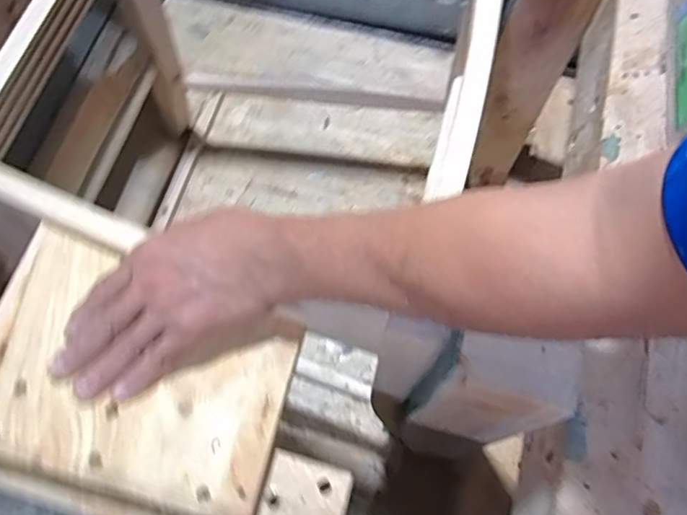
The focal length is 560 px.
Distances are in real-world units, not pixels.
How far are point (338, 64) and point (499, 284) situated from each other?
0.874 metres

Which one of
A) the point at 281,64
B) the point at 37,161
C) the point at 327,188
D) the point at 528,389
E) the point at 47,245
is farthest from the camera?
the point at 281,64

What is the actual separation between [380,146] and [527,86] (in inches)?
12.83

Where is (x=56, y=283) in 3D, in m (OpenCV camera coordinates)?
(-0.230, 0.021, 0.445)

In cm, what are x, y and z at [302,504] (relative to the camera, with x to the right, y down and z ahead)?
(-2.9, 17.8, 39.6)

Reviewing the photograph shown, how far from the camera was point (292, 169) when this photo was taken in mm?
957

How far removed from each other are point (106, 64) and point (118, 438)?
60.1 cm

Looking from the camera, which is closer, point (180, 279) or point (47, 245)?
point (180, 279)

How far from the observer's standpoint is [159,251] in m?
0.400

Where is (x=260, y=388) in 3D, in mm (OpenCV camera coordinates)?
(-61, 97, 412)

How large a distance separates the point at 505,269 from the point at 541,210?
3.1 centimetres

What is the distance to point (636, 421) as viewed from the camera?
0.365 m

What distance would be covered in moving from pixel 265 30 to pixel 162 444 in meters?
0.897

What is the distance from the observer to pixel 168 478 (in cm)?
38.5

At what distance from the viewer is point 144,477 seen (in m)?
0.385

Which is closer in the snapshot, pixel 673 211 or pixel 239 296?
pixel 673 211

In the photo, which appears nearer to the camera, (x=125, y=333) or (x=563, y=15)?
(x=125, y=333)

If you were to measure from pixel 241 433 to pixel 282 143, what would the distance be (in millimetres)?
670

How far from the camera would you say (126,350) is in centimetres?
40.6

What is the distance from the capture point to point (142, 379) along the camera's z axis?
406 mm

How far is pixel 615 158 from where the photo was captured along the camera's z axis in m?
0.448

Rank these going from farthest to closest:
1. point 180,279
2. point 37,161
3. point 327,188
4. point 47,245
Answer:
point 327,188 → point 37,161 → point 47,245 → point 180,279

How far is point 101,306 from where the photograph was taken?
1.349 ft
